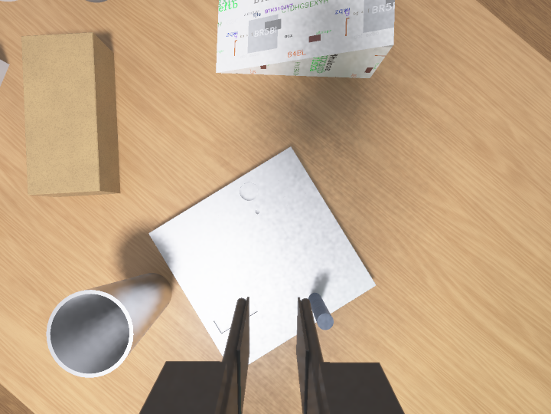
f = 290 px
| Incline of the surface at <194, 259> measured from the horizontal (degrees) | 0 |
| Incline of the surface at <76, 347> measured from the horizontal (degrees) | 85 |
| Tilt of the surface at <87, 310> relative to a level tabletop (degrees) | 85 |
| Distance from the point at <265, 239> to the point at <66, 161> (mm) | 222 |
